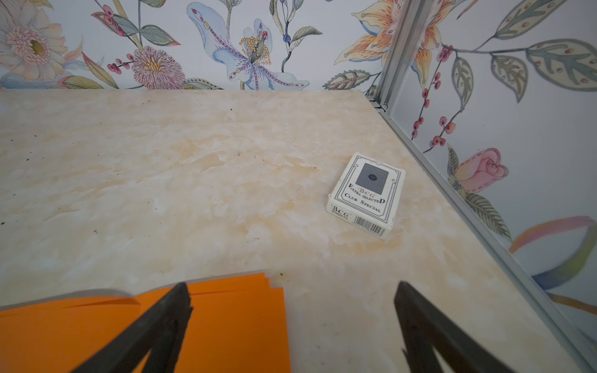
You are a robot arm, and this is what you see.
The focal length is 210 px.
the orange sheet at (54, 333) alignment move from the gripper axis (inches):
6.1 to the left and 2.3 down
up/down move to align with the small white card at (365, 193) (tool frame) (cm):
2.9 down
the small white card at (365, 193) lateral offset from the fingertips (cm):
8.1 to the right
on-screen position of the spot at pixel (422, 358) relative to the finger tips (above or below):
below
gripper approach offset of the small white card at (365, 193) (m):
0.139
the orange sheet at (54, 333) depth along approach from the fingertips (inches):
0.6
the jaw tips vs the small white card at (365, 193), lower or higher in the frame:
lower
